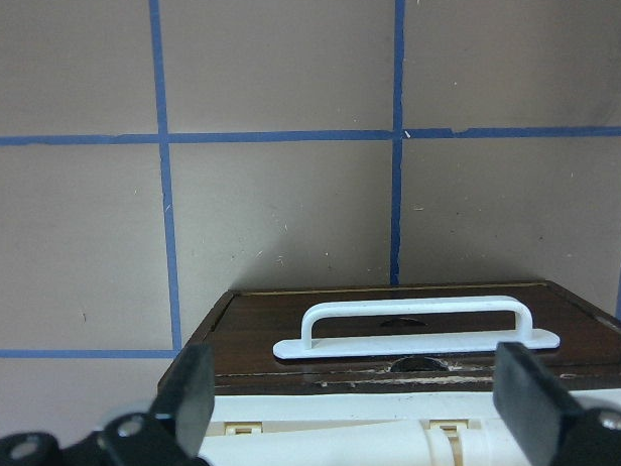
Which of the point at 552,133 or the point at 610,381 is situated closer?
the point at 610,381

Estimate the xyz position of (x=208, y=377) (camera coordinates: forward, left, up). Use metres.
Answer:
(0.138, 0.030, -0.042)

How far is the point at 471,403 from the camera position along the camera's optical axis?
28.1cm

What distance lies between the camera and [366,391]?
301 millimetres

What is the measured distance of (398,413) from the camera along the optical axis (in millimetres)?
276

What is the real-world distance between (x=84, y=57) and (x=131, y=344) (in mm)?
308

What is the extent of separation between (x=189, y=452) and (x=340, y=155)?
39.8 centimetres

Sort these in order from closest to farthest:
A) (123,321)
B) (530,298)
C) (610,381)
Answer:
(610,381) < (530,298) < (123,321)

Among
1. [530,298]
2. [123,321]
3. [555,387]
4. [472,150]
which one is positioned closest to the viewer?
[555,387]

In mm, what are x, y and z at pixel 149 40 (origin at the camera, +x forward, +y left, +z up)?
(474, 161, 192)

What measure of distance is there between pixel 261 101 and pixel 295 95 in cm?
3.5

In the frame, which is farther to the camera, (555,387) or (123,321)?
(123,321)

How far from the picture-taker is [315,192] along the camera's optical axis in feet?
1.615

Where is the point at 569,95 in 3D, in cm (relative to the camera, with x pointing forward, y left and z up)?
(46.3, -25.7, 13.7)

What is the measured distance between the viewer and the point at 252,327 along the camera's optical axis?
16.19 inches

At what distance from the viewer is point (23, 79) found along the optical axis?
0.487 metres

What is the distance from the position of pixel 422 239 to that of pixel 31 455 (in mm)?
442

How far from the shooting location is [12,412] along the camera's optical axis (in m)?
0.555

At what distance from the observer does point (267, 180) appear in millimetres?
493

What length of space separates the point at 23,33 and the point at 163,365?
1.235 feet

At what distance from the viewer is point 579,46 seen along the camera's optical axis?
1.490 ft

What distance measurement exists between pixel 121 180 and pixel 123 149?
1.25 inches

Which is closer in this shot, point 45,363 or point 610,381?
point 610,381
